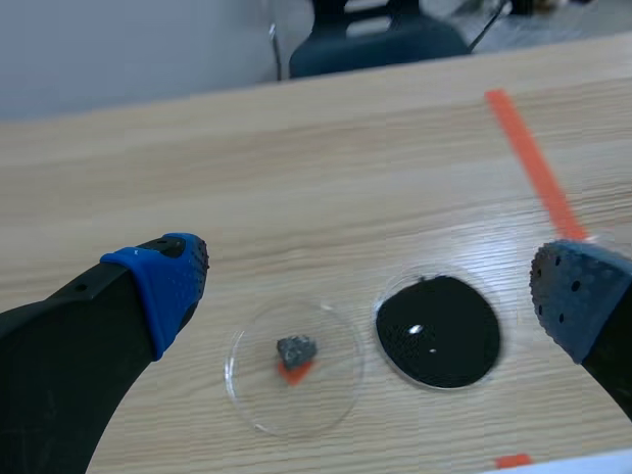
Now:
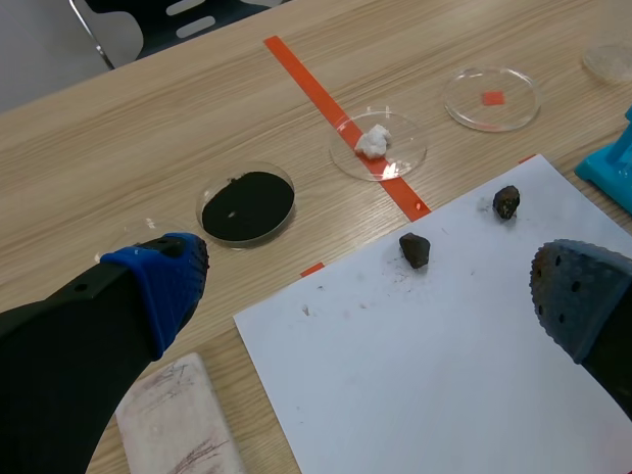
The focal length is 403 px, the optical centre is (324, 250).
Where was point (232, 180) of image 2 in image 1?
[421, 278]
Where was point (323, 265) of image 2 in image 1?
[528, 459]
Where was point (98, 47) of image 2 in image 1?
[271, 27]
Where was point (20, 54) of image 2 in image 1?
[198, 18]
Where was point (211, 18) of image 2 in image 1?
[388, 19]
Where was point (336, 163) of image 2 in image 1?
hidden
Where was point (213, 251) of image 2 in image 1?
[382, 376]
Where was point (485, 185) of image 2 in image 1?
out of view
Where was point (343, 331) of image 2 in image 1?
out of view
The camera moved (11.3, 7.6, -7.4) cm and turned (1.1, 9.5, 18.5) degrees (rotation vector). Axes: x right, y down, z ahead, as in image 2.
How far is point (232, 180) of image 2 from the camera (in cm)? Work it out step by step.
In image 1: (421, 278)
Lens distortion: small
Without the rotation = (421, 278) rotated by (-1.1, -9.5, -18.5) degrees = (359, 264)
Parallax in x = 359 − 232 = 127 px
Pixels from centre = 359 − 324 = 35 px
Depth = (focal length × move right − pixels from centre × move ahead) ÷ parallax = (403 × 11.3 − 35 × (-7.4)) ÷ 127 = (4553.9 − (-259)) ÷ 127 = 4812.9 ÷ 127 = 37.9 cm
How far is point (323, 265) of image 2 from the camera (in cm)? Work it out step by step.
In image 1: (528, 459)
Lens distortion: small
Without the rotation = (528, 459) rotated by (-1.1, -9.5, -18.5) degrees = (504, 392)
Parallax in x = 504 − 323 = 181 px
Pixels from centre = 504 − 324 = 180 px
Depth = (focal length × move right − pixels from centre × move ahead) ÷ parallax = (403 × 11.3 − 180 × (-7.4)) ÷ 181 = (4553.9 − (-1332)) ÷ 181 = 5885.9 ÷ 181 = 32.5 cm
